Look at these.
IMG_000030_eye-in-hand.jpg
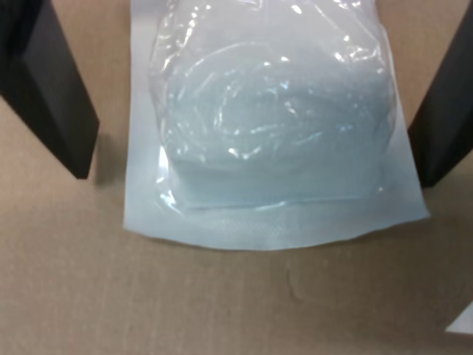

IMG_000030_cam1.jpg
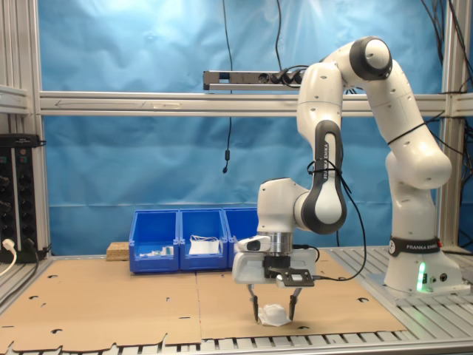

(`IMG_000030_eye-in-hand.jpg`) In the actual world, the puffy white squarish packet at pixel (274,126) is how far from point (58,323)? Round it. roughly 7 cm
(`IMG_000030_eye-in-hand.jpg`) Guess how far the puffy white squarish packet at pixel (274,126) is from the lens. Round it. roughly 9 cm
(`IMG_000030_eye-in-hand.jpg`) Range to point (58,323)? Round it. roughly 11 cm
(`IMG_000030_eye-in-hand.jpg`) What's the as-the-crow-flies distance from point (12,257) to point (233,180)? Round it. roughly 6 cm
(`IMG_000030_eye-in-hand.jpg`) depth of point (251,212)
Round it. roughly 11 cm
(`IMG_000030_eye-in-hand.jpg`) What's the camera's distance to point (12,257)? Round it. roughly 11 cm
